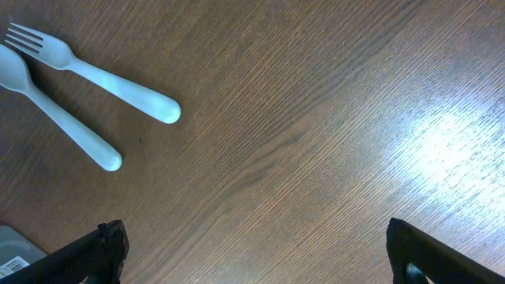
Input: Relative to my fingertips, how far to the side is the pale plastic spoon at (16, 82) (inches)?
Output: Probably 8.3 in to the left.
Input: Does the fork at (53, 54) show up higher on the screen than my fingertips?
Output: Yes.
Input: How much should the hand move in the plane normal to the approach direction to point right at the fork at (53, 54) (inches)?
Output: Move 6.9 in to the left and 1.9 in up.
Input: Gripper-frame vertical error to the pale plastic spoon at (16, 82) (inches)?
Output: Move 1.0 in up.
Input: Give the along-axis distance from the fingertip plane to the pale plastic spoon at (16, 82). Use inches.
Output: About 6.2 in along the axis.
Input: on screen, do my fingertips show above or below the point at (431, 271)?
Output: The fingertips appear above the point at (431, 271) in the 2D image.
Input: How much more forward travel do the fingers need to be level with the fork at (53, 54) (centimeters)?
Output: Close to 16.2 cm.
